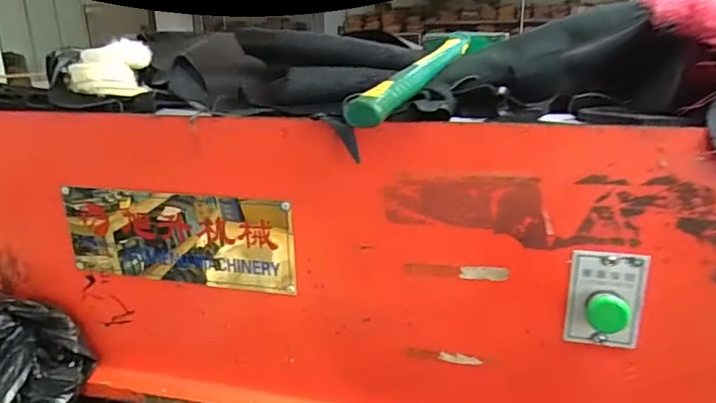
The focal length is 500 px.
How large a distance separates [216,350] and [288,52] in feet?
1.192

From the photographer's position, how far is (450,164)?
447 millimetres

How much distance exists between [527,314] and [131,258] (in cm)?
43.2

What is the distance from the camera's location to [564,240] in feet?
1.446

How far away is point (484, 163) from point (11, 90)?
53.0cm

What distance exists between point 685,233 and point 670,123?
9.2cm

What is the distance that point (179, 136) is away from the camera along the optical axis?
49.9 cm

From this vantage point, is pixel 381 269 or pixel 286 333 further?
pixel 286 333

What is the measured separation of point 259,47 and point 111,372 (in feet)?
1.425

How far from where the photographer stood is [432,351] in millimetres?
509

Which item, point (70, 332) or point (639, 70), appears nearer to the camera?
point (639, 70)

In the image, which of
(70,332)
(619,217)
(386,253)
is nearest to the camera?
(619,217)

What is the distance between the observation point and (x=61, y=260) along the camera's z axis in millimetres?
603

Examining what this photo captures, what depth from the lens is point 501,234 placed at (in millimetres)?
453

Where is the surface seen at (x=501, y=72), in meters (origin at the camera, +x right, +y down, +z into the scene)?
(0.141, -0.126, 0.494)

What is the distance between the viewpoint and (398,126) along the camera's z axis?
0.446 meters

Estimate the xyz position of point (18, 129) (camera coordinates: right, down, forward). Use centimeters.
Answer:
(-37.3, -7.9, 55.4)

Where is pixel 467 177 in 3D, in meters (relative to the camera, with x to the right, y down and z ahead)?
(0.098, -0.022, 0.447)

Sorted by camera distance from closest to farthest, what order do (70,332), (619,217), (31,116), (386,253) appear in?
(619,217)
(386,253)
(31,116)
(70,332)

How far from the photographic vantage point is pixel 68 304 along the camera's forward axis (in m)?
0.617

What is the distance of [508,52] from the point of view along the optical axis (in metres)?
0.520

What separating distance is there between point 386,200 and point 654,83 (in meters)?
0.262
